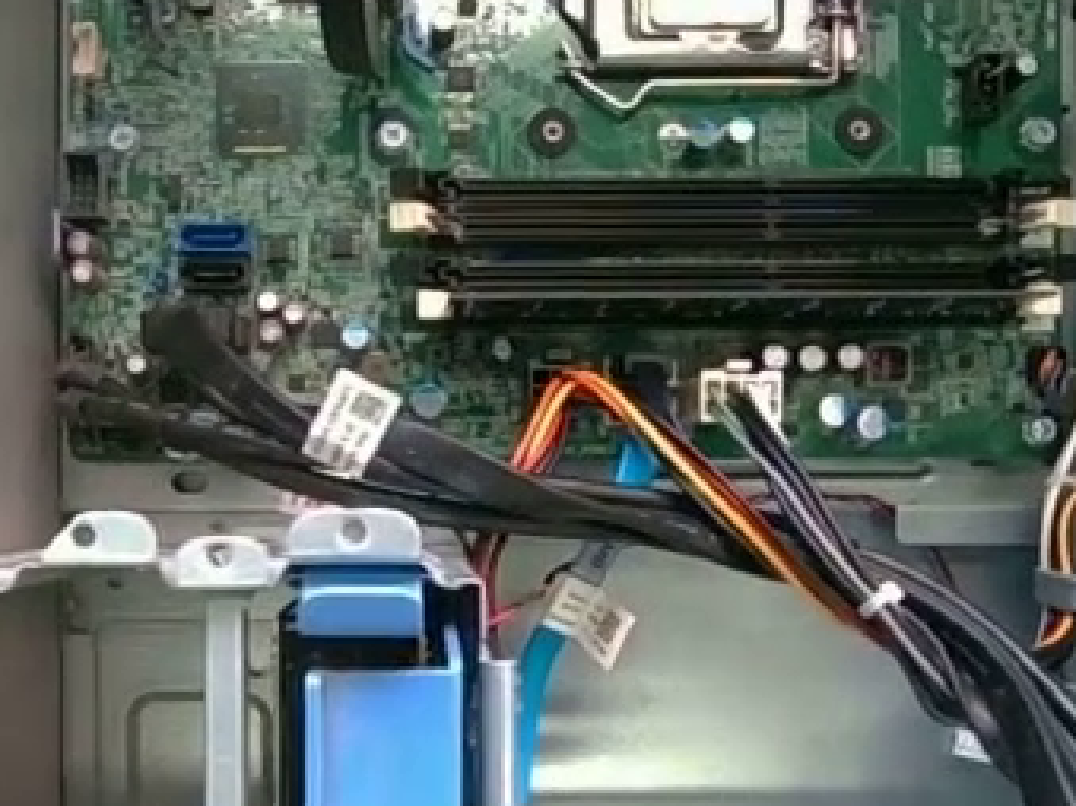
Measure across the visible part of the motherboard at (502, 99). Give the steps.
Physical span ≈ 24.5 cm
Edge pixels: (68, 99), (1061, 99)
Span in pixels = 1061 − 68 = 993 px
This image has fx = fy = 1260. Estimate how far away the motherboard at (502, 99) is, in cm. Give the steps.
Distance from the camera = focal length × physical span ÷ span in pixels = 1260 × 24.5 ÷ 993 = 31.1 cm
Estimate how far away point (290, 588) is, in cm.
17.4
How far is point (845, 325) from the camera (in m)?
0.30
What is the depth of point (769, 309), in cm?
29.3
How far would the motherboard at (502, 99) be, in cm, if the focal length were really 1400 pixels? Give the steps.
Distance from the camera = focal length × physical span ÷ span in pixels = 1400 × 24.5 ÷ 993 = 34.5 cm
